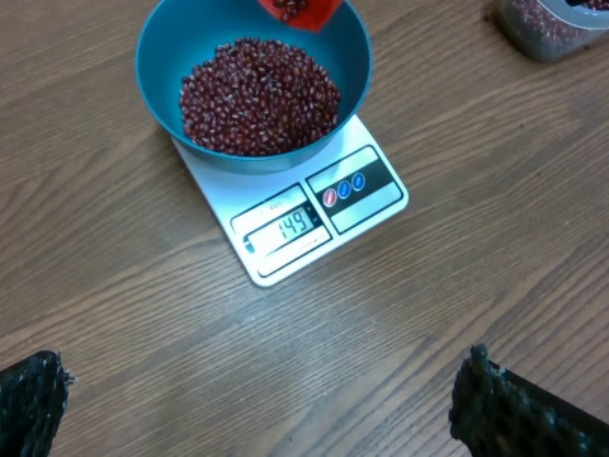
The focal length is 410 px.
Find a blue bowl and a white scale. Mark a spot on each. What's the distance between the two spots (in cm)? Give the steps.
Blue bowl: at (190, 26), depth: about 33.5 cm
White scale: at (294, 211), depth: about 34.4 cm
Offset in the image plane: about 17.3 cm
Depth offset = 34.4 - 33.5 = 0.9 cm
Straight-line distance = sqrt(offset in the image plane^2 + depth offset^2) = sqrt(17.3^2 + 0.9^2) = 17.3 cm
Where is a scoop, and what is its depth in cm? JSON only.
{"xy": [314, 24], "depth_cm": 23.7}
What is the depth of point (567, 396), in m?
0.319
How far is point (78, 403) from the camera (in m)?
0.316
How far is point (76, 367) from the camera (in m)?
0.324
